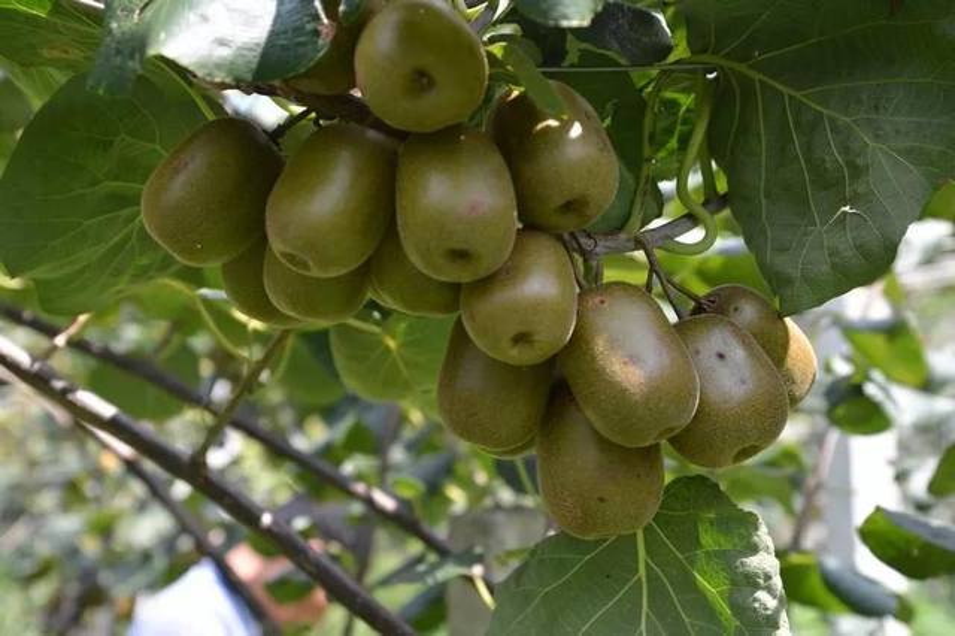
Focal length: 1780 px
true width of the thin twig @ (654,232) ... 0.8 cm
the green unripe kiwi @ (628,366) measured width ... 4.2 cm
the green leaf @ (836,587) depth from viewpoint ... 102.4 cm
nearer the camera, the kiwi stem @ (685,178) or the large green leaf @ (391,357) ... the kiwi stem
